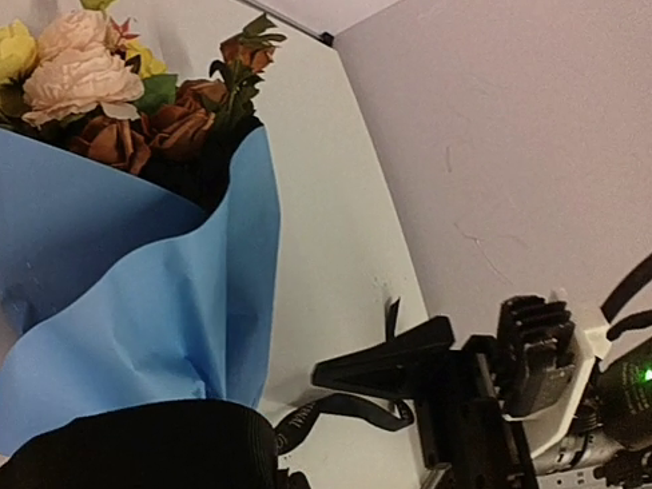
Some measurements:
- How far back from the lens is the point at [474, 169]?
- Approximately 71.9 centimeters
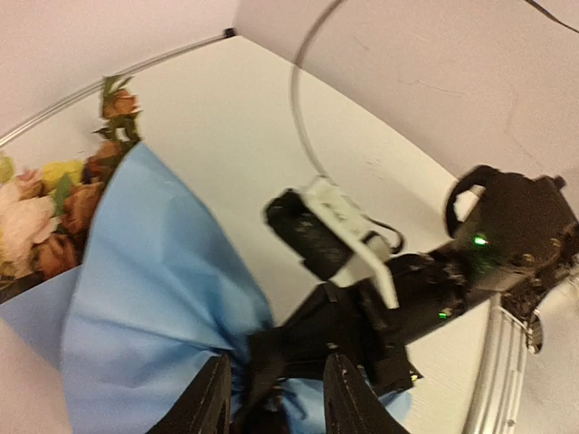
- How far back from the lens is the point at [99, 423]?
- Approximately 13.7 centimeters
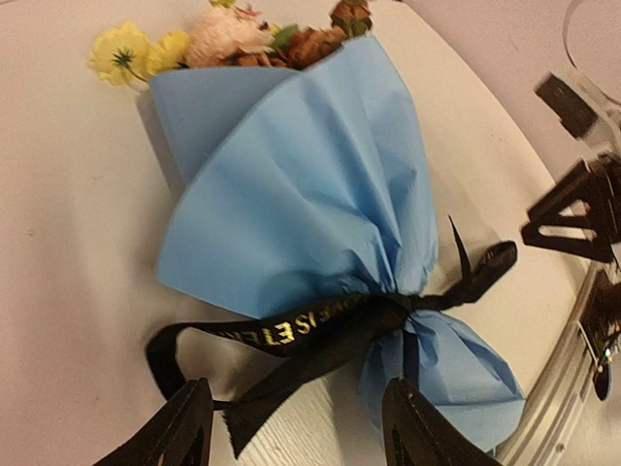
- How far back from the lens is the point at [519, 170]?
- Approximately 46.2 centimeters
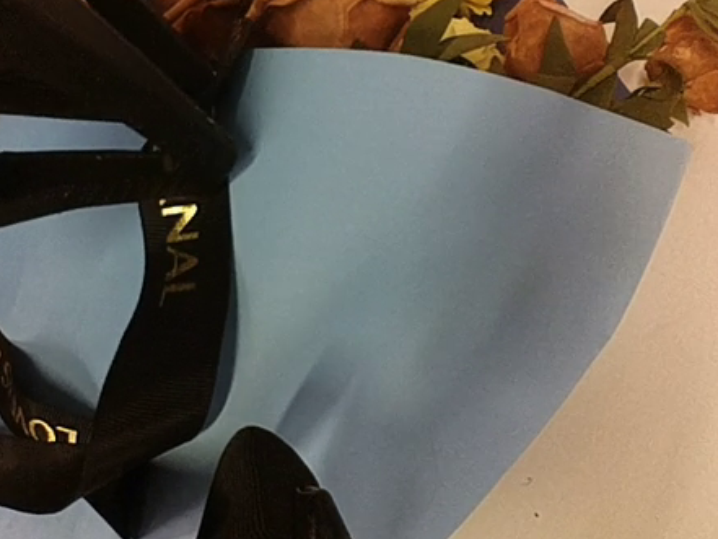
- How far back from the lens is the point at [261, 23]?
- Approximately 14.6 centimeters
